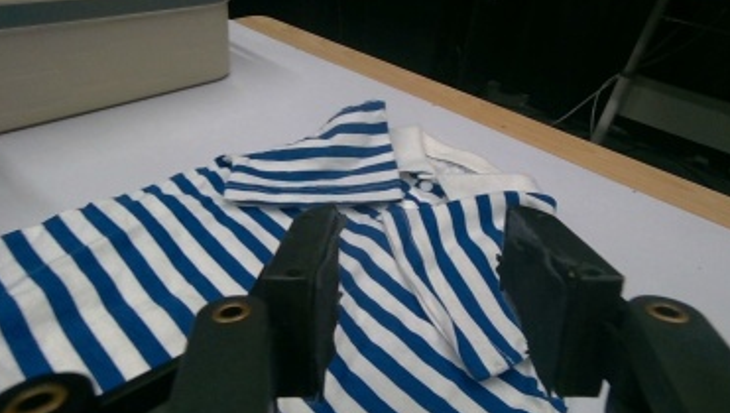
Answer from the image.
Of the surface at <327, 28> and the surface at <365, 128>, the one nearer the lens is the surface at <365, 128>.
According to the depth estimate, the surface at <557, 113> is 1.768 m from the camera.
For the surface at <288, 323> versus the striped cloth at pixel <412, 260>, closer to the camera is the surface at <288, 323>.
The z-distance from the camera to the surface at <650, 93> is 1.405 m.
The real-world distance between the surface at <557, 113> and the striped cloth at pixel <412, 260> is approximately 1.765 m.
